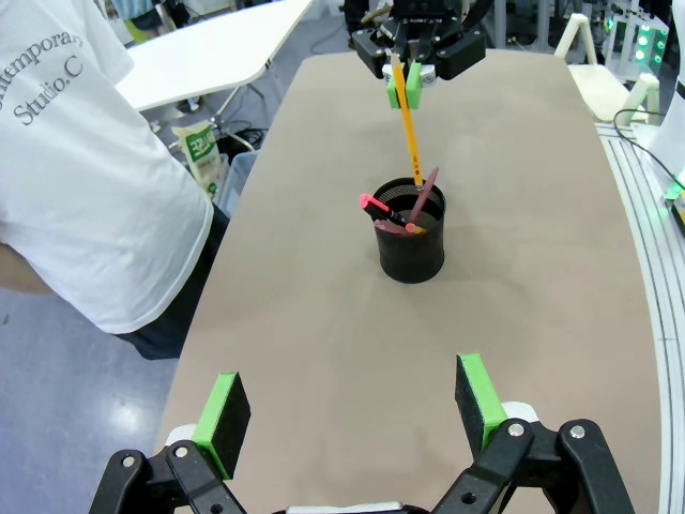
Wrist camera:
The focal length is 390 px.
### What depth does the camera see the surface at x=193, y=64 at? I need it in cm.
Depth: 99.5 cm.

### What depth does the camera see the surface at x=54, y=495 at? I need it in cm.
Depth: 128.9 cm.

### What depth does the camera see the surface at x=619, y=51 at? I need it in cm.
Depth: 190.9 cm.

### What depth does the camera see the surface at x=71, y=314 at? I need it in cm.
Depth: 186.7 cm.

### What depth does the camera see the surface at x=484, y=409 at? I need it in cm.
Depth: 10.4 cm.

